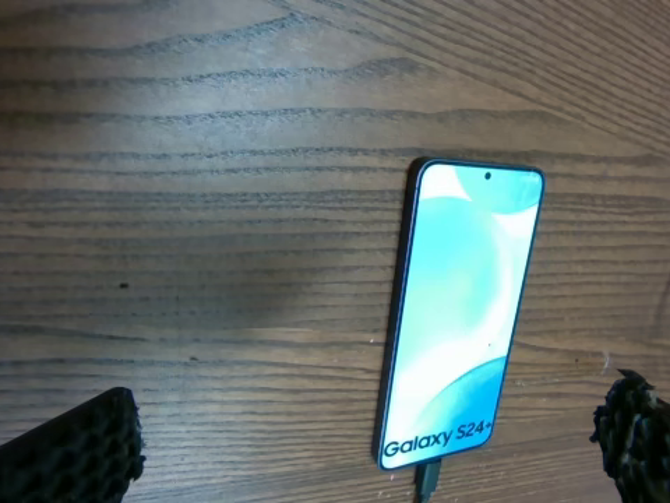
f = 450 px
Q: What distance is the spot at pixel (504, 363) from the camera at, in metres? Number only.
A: 0.241
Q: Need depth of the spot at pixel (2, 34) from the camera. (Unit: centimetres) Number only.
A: 13.1
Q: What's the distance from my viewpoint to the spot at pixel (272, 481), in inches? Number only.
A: 8.3
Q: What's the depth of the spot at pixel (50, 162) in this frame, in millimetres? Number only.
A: 144
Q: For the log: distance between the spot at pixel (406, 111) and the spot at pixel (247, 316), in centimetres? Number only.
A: 10.6
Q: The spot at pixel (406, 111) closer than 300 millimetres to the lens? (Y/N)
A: Y
